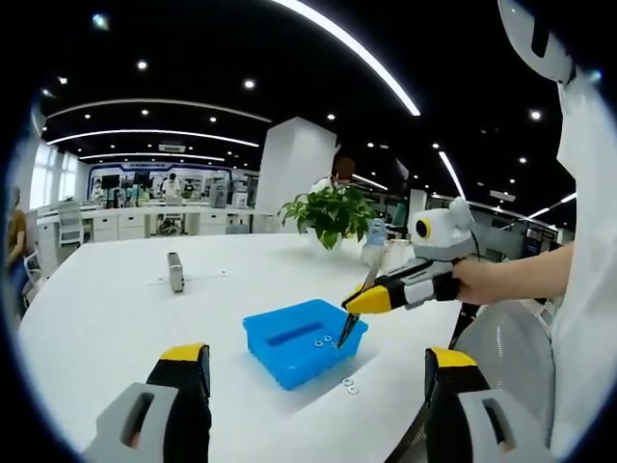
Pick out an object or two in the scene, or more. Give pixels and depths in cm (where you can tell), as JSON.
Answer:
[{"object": "tweezers", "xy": [347, 329], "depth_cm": 22.1}, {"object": "potted plant", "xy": [333, 215], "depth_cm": 73.8}, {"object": "container", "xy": [281, 352]}]

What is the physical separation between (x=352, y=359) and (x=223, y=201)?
11.128 ft

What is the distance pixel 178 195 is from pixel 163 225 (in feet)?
3.302

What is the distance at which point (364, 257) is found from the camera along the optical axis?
88.7cm

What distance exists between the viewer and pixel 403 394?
0.220m

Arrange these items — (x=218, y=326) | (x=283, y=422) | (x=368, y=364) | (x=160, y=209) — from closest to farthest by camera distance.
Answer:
(x=283, y=422) < (x=368, y=364) < (x=218, y=326) < (x=160, y=209)

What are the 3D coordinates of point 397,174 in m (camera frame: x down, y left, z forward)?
(-0.812, -0.827, 1.961)

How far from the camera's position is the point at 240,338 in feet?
1.000

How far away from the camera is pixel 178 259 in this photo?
41.6 centimetres

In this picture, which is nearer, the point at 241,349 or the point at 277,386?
the point at 277,386

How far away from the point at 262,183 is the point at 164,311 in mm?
3571

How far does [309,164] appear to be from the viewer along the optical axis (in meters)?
3.162

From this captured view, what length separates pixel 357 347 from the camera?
312 millimetres

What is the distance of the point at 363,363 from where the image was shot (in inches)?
11.35

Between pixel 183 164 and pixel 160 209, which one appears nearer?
pixel 160 209

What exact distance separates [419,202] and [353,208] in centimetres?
499.4

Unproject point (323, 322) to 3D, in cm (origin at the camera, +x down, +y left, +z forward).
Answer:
(14.1, -0.6, 37.8)

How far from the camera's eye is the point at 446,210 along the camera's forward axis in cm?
21.1
